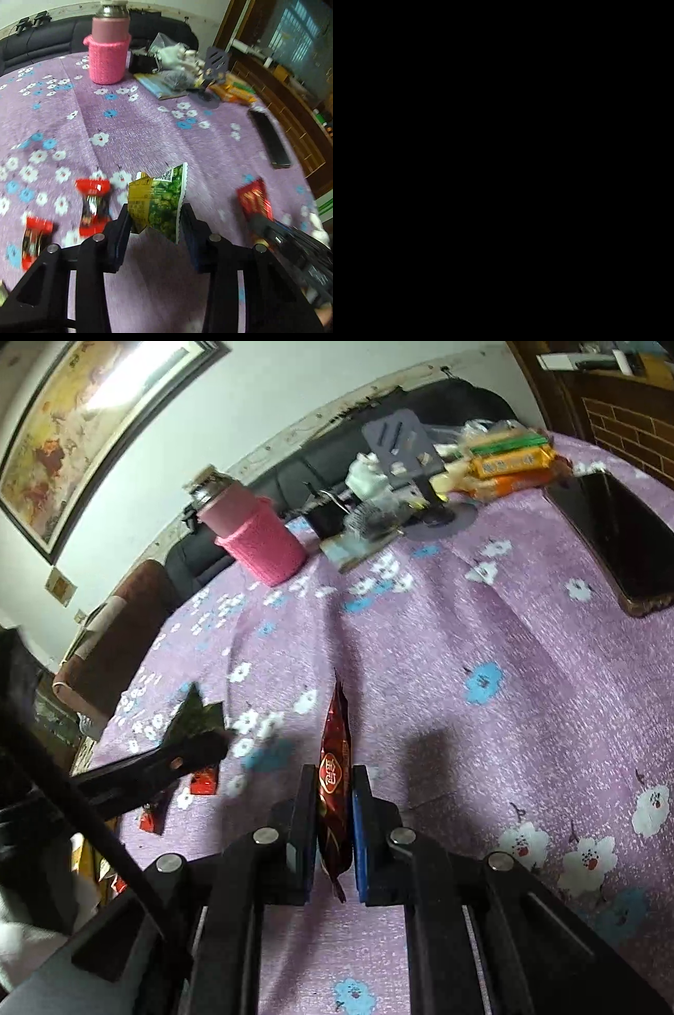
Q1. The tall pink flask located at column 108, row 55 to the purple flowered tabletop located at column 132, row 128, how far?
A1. 15.2 cm.

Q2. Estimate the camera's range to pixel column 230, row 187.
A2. 21.3 cm.

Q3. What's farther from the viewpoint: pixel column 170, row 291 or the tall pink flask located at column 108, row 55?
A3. The tall pink flask located at column 108, row 55.

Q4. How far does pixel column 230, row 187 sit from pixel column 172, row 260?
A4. 12.9 cm.

